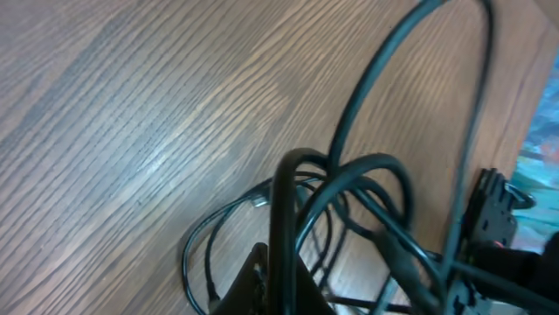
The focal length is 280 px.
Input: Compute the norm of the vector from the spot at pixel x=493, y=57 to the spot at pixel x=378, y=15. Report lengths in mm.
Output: 241 mm.
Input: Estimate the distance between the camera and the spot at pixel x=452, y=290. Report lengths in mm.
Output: 340 mm.
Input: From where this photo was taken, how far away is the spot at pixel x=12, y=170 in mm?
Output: 236 mm.
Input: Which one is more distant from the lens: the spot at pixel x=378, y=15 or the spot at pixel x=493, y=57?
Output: The spot at pixel x=493, y=57.
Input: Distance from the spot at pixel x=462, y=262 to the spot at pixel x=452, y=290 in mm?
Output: 39 mm.
